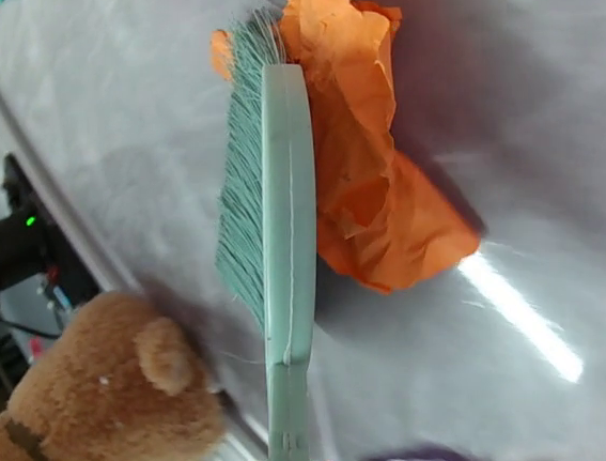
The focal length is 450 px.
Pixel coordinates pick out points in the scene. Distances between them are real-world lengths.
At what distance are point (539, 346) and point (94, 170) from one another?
26.9cm

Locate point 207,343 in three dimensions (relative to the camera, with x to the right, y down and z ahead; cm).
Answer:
(-5.5, 6.6, 25.5)

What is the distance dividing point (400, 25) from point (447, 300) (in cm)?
9.0

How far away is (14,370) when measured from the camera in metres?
2.60

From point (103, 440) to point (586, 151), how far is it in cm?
26.2

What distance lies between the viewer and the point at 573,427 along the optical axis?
126 millimetres

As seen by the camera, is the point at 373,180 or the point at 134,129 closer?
the point at 373,180

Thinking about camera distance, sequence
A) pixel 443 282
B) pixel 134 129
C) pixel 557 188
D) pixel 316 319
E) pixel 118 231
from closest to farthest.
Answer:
pixel 557 188 < pixel 443 282 < pixel 316 319 < pixel 134 129 < pixel 118 231

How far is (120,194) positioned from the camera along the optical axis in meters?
0.26

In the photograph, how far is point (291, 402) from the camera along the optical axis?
0.08 meters

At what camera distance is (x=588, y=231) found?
10.8cm

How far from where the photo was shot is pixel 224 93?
0.18 m

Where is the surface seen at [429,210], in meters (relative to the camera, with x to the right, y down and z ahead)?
(0.037, -0.006, 0.129)

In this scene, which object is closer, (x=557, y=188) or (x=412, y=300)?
(x=557, y=188)

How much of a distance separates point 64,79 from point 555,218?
0.30m

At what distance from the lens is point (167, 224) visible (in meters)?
0.24

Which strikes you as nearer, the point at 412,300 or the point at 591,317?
the point at 591,317

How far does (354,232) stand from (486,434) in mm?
99

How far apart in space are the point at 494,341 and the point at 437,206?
5.2 cm

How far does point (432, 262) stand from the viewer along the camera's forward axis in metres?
0.13

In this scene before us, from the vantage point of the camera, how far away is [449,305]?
0.479ft

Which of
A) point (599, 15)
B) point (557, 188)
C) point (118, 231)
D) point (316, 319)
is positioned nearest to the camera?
point (599, 15)

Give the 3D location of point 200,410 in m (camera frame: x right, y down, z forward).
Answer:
(-0.061, 0.106, 0.249)
